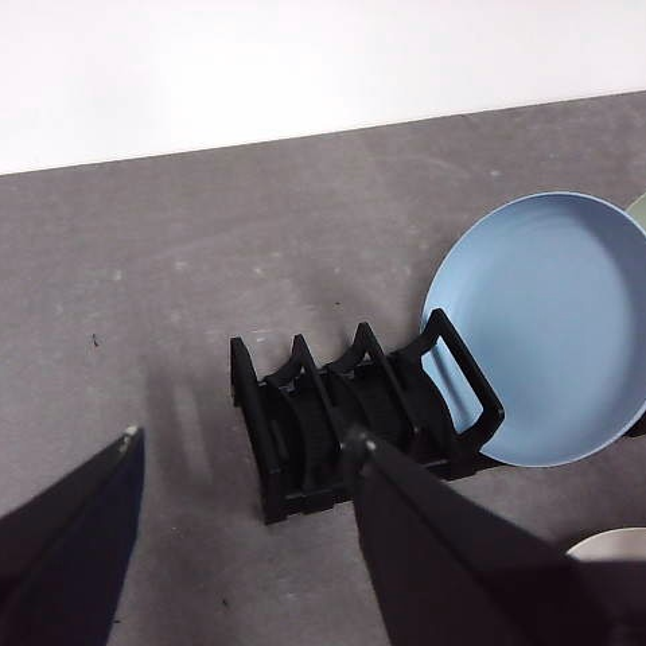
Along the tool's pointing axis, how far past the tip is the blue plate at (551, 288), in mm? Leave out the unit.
336
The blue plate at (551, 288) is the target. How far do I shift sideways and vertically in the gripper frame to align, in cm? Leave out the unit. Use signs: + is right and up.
[+23.4, -6.8]
